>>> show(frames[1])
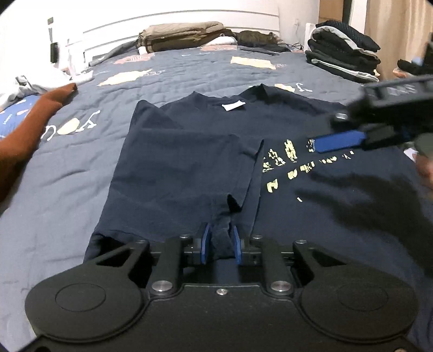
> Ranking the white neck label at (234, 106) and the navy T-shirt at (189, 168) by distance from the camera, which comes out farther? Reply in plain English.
The white neck label is further.
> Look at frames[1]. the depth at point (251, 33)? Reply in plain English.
About 120.3 cm from the camera.
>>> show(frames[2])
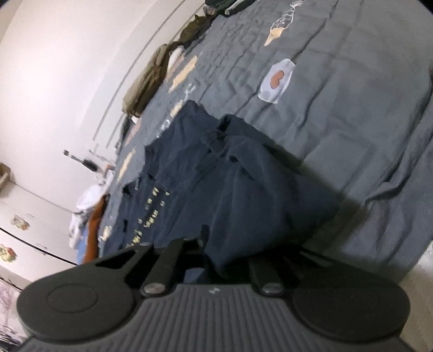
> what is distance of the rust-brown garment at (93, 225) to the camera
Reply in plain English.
I'd say 78.3 cm.
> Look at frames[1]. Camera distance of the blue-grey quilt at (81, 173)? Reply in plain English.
Its depth is about 23.8 cm.
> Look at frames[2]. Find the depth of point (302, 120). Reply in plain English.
16.1 cm, roughly.
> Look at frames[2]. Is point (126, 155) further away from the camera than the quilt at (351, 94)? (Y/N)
Y
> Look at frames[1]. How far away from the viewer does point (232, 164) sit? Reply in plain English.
Maybe 22.4 cm.
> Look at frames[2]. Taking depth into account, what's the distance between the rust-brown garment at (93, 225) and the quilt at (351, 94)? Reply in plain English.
96.8 cm or so.
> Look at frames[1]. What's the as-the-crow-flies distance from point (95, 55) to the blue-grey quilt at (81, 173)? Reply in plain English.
Best guess: 155.1 cm.
